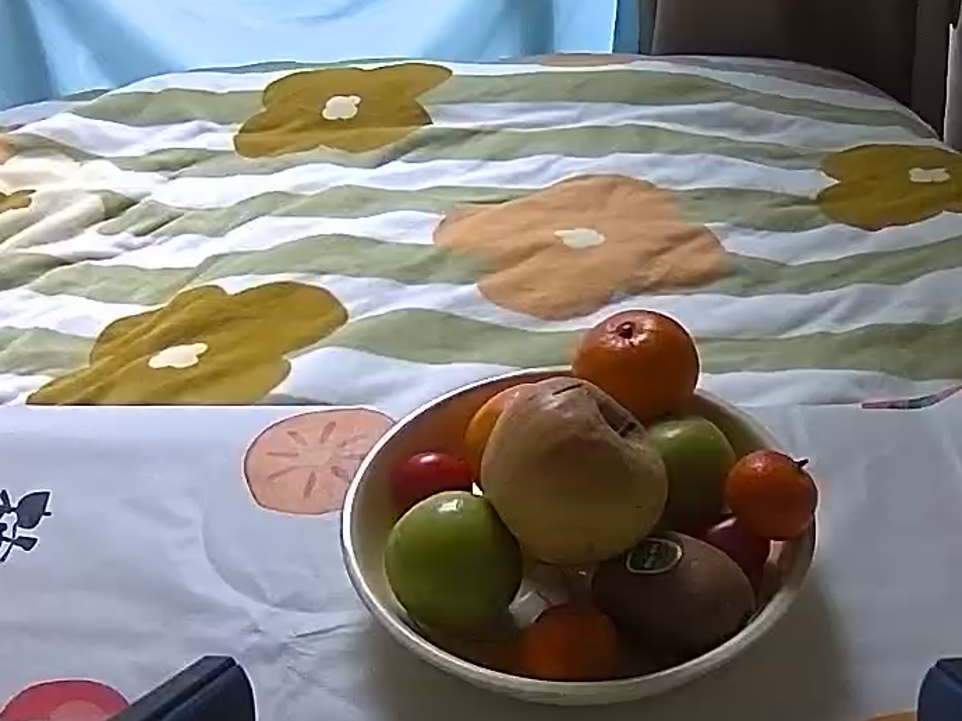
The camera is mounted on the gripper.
For horizontal centring in the image, the orange @ column 644, row 360 has to move to the left.
The kiwi is the target; the vertical direction the orange @ column 644, row 360 needs to travel in the image is down.
